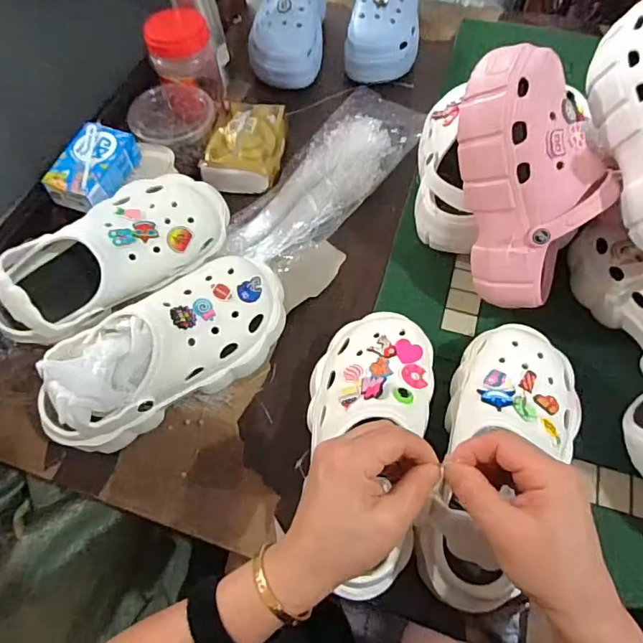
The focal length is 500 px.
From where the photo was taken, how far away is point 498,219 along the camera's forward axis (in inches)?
19.39

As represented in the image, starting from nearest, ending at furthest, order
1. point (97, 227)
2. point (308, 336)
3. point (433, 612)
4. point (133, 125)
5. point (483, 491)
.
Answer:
point (483, 491)
point (433, 612)
point (97, 227)
point (308, 336)
point (133, 125)

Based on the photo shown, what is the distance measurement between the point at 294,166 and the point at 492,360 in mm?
387

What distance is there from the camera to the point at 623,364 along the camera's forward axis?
573mm

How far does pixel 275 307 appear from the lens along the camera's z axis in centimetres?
54.3

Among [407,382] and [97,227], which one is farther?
[97,227]

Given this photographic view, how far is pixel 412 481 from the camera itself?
32.2cm

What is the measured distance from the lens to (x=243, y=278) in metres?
0.521

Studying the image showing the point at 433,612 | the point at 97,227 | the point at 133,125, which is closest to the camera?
the point at 433,612

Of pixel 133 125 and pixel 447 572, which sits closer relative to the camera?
pixel 447 572

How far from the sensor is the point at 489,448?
1.059 feet

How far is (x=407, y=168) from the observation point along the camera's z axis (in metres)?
0.685

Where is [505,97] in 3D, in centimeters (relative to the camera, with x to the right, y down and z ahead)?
(16.5, -20.1, 44.5)

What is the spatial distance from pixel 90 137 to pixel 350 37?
1.371 feet

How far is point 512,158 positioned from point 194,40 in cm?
48.1

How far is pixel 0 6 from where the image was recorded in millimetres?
745

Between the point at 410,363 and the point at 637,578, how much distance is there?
0.932 ft

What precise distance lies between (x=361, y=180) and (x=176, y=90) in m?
0.286

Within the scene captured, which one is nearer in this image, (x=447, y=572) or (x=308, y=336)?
(x=447, y=572)

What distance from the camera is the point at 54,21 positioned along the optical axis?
797mm

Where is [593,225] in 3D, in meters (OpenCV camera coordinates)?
(0.321, -0.113, 0.586)

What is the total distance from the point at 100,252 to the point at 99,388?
0.494 feet

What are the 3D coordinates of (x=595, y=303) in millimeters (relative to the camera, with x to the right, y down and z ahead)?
(308, -21, 556)
